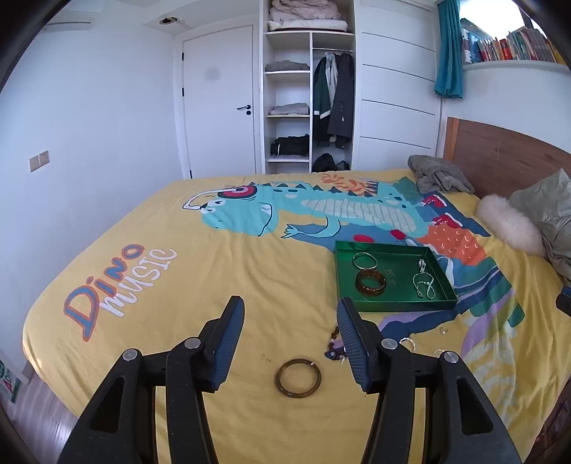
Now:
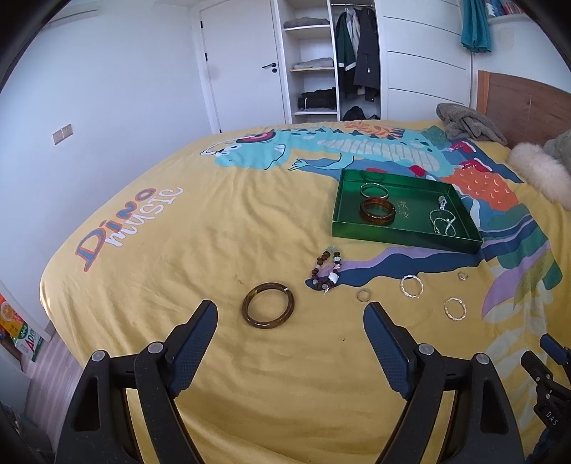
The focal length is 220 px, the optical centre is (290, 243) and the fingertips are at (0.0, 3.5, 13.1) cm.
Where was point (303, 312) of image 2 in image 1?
[329, 379]
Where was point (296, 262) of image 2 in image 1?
[313, 337]
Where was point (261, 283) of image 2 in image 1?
[288, 359]
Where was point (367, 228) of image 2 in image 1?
[367, 303]
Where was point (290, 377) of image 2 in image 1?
[332, 432]
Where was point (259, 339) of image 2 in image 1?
[298, 407]
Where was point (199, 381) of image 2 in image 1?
[255, 449]
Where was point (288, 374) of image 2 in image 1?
[330, 430]
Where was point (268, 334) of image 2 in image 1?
[304, 402]
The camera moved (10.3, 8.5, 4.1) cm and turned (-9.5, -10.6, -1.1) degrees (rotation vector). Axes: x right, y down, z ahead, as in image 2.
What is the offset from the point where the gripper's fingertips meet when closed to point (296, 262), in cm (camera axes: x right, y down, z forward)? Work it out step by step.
Same point in image 1: (313, 337)
Lens distortion: small
Without the rotation = (313, 337) rotated by (9.5, 10.6, 1.1) degrees = (352, 300)
Disparity in x = 352 - 296 = 56 px
Pixels from centre = 352 - 290 = 62 px
Depth = (focal length · move right - pixels from centre · move ahead) / disparity = (220 · 10.3 - 62 · 4.1) / 56 = (2266 - 254.2) / 56 = 2011.8 / 56 = 35.9 cm
Right of the camera = (x - centre x) · depth / focal length = (296 - 290) · 35.9 / 220 = 1.0 cm
Down from the camera = (y - centre y) · depth / focal length = (262 - 243) · 35.9 / 220 = 3.1 cm
From the fingertips = (right, down, depth) - fingertips = (1.0, 3.1, 35.9) - (0.0, 3.5, 13.1) = (1.0, -0.4, 22.8) cm
Between the fingers? no
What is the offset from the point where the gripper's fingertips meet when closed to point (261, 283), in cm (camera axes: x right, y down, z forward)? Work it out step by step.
Same point in image 1: (288, 359)
Lens distortion: large, but it has little effect on this depth
Without the rotation = (288, 359) rotated by (9.5, 10.6, 1.1) degrees = (326, 317)
Disparity in x = 326 - 261 = 65 px
Pixels from centre = 326 - 290 = 36 px
Depth = (focal length · move right - pixels from centre · move ahead) / disparity = (220 · 10.3 - 36 · 4.1) / 65 = (2266 - 147.6) / 65 = 2118.4 / 65 = 32.6 cm
Right of the camera = (x - centre x) · depth / focal length = (261 - 290) · 32.6 / 220 = -4.3 cm
Down from the camera = (y - centre y) · depth / focal length = (283 - 243) · 32.6 / 220 = 5.9 cm
From the fingertips = (right, down, depth) - fingertips = (-4.3, 5.9, 32.6) - (0.0, 3.5, 13.1) = (-4.3, 2.4, 19.5) cm
Between the fingers? no
